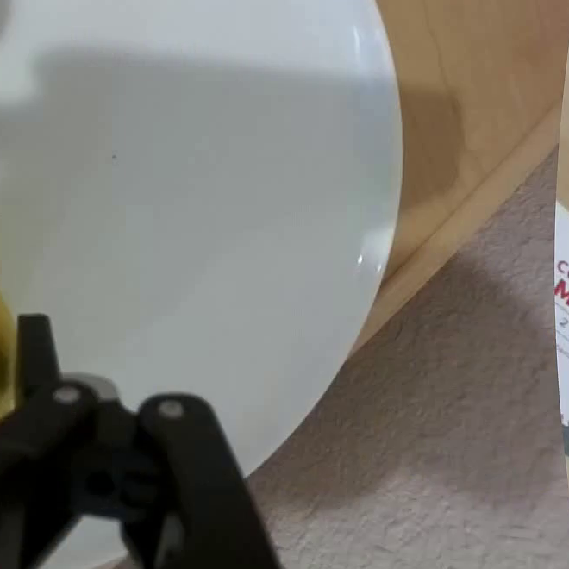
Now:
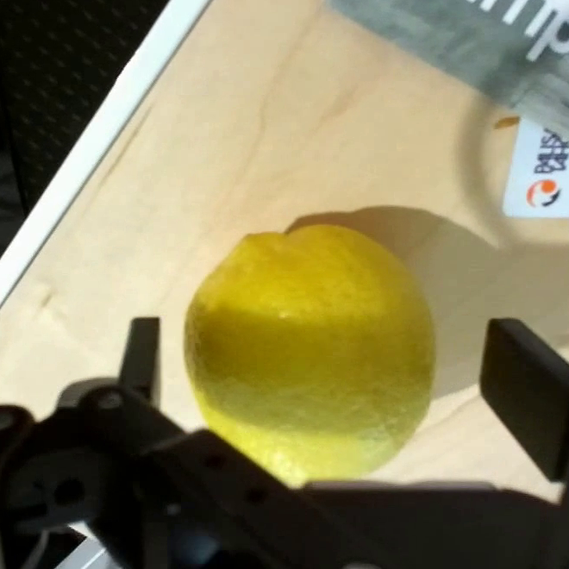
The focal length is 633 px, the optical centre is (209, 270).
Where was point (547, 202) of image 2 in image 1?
out of view
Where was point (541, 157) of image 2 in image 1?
out of view
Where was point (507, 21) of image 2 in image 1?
out of view
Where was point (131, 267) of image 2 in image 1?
out of view
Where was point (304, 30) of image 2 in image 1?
out of view
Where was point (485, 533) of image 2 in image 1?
on the gripper
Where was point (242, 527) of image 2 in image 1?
on the gripper
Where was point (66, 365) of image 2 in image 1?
out of view
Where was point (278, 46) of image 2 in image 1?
out of view
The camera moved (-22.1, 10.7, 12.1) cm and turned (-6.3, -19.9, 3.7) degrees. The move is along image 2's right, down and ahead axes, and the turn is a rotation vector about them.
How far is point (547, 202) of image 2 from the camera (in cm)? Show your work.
Match in image 1: out of view, so can't triangulate
Depth: about 18.4 cm
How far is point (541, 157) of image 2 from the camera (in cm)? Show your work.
Match in image 1: out of view, so can't triangulate
Depth: about 17.8 cm
